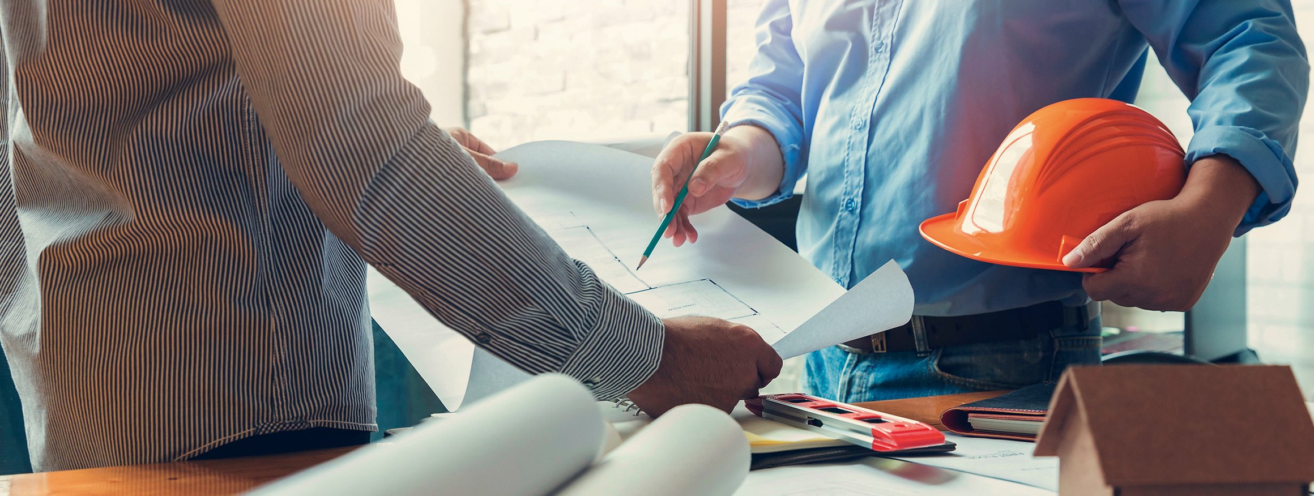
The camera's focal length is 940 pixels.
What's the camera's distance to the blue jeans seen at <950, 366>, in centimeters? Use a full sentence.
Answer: The camera is separated from the blue jeans seen at <950, 366> by 101.3 cm.
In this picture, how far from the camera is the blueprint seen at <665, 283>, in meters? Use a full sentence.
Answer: The distance from the camera to the blueprint seen at <665, 283> is 0.993 m.
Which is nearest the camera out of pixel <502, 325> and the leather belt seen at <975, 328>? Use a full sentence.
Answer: Of pixel <502, 325> and the leather belt seen at <975, 328>, the shallower in depth is pixel <502, 325>.
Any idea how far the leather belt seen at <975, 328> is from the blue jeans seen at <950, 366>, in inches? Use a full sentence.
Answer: The Euclidean distance from the leather belt seen at <975, 328> to the blue jeans seen at <950, 366> measures 1.9 in.
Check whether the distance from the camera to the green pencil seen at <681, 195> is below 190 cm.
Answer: Yep.
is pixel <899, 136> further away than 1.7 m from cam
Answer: Nope.
